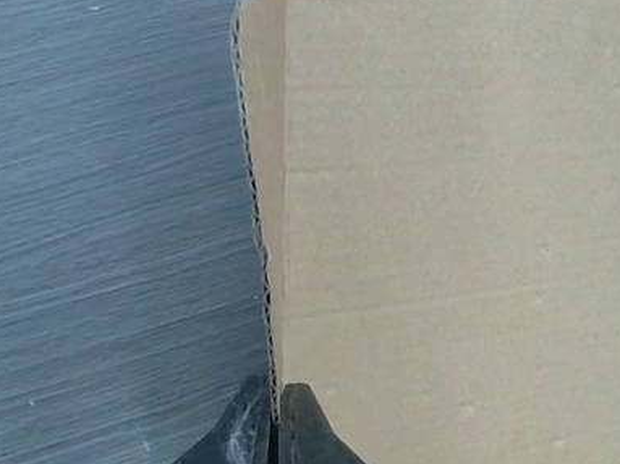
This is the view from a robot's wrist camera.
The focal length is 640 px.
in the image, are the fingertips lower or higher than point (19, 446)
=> Higher
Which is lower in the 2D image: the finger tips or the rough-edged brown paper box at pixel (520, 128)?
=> The finger tips
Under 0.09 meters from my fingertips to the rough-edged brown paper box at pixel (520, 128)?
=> Nope
